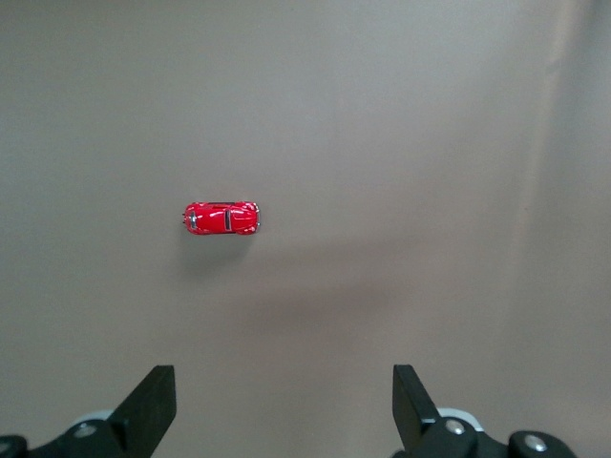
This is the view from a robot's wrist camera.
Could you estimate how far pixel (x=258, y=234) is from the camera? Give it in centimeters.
It's roughly 55.6 centimeters from the lens.
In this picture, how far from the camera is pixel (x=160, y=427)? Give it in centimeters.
The depth is 13.7 centimeters.
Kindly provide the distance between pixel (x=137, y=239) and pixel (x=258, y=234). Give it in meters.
That's roughly 0.183 meters.
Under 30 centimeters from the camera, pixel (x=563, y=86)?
nope
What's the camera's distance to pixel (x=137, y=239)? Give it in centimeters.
55.7 centimeters.
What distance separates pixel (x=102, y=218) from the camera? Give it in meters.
The camera is 0.552 meters from pixel (x=102, y=218).
